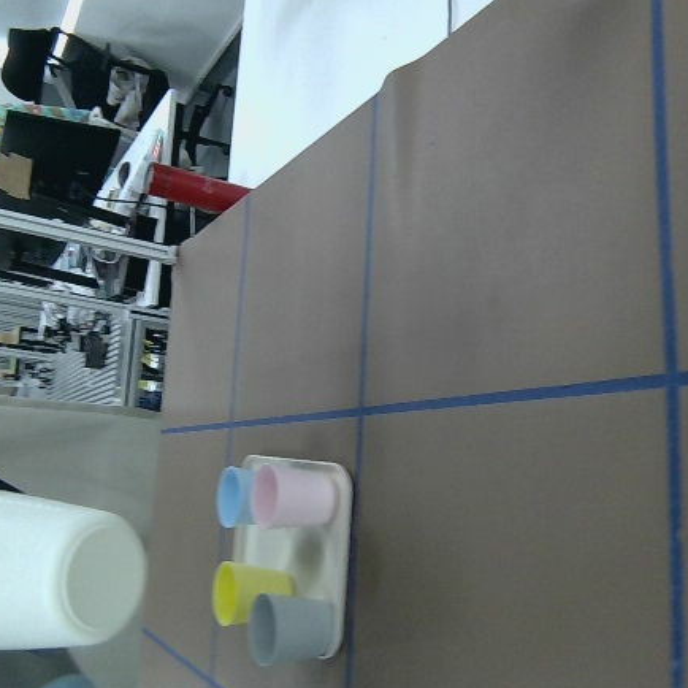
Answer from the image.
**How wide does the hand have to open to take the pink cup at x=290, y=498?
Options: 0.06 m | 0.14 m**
0.06 m

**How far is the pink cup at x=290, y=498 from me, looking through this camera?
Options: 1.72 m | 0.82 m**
0.82 m

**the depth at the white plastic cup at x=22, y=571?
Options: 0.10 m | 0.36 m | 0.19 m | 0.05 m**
0.36 m

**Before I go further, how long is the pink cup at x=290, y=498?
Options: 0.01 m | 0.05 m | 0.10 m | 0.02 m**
0.10 m

